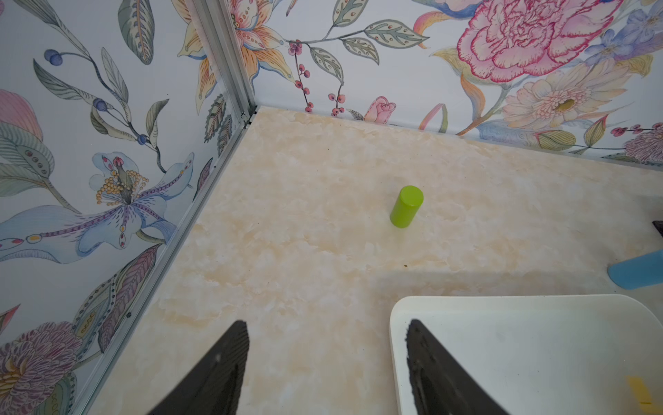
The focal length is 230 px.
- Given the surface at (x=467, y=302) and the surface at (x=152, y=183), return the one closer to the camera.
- the surface at (x=467, y=302)
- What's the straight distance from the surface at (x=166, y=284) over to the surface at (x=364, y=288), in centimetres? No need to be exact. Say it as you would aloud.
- twenty-five centimetres
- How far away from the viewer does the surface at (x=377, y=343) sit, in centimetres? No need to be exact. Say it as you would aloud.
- twenty-six centimetres
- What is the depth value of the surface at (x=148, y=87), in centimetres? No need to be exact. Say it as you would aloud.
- thirty centimetres
